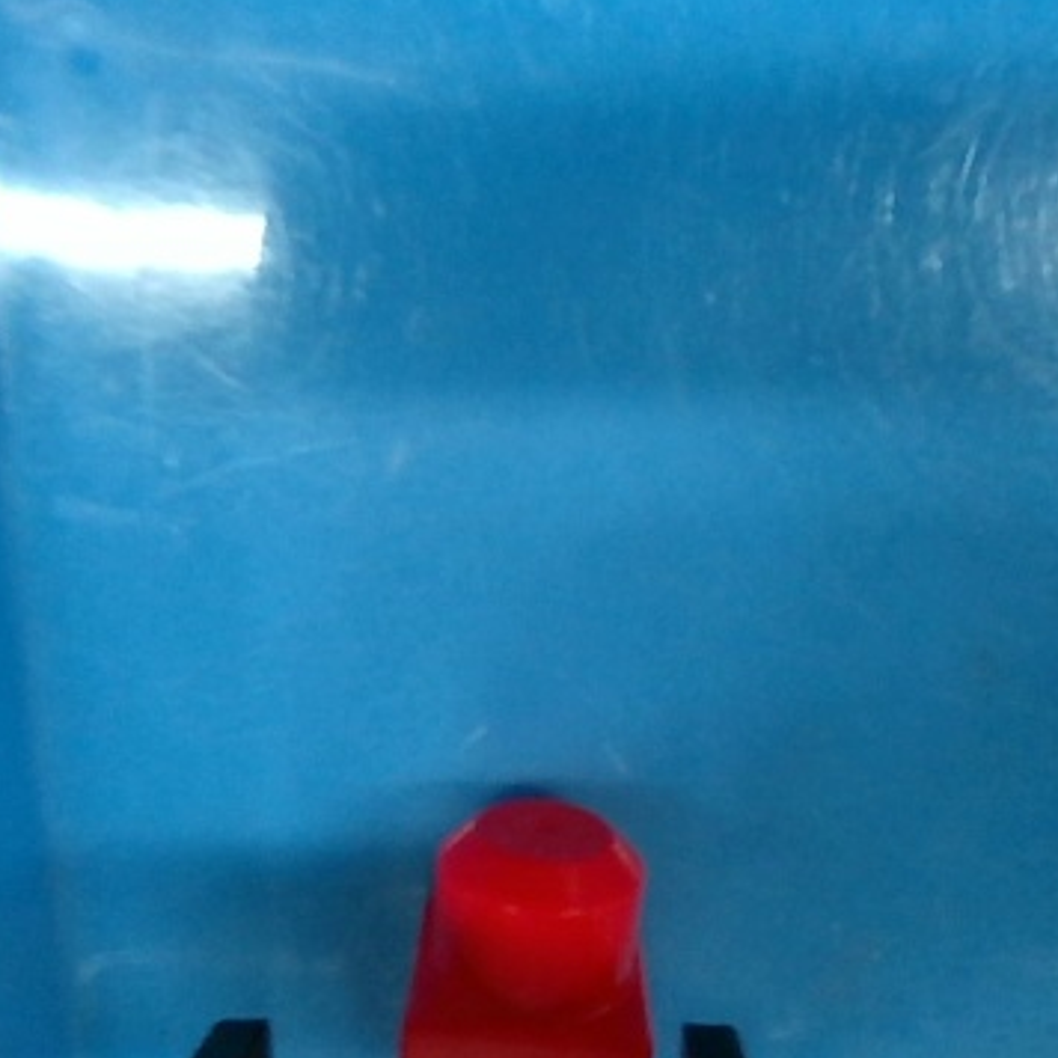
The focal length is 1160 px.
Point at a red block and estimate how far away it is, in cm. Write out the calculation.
Position in the image: (524, 1026)
Edges: (406, 1022), (649, 1040)
Apparent size = sqrt((649 - 406)^2 + (1040 - 1022)^2) = 244 px
Physical size ≈ 2.9 cm
Distance from the camera = focal length * physical size / apparent size = 1160 * 2.9 / 244 = 13.8 cm
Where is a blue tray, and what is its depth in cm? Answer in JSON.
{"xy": [869, 426], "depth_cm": 13.8}
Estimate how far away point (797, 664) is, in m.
0.149
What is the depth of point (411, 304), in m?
0.133
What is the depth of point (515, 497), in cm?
14.1
